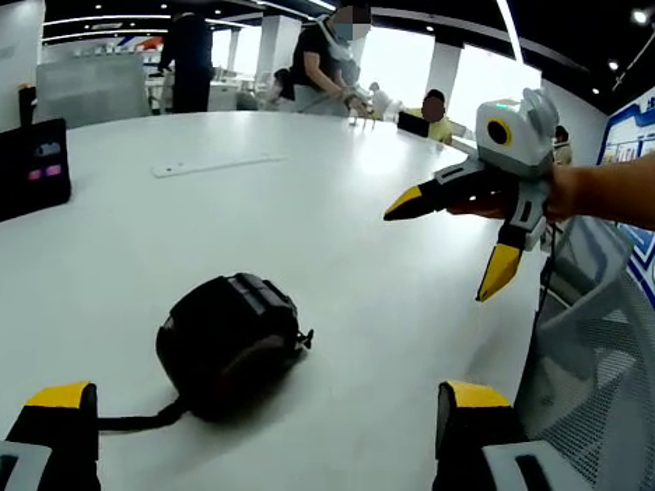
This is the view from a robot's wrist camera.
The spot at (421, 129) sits 1.92m from the camera.
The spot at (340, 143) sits 0.96m from the camera.
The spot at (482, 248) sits 0.51m from the camera.
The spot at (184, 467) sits 0.13m from the camera.
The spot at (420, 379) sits 0.23m from the camera.
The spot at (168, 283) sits 0.25m from the camera.
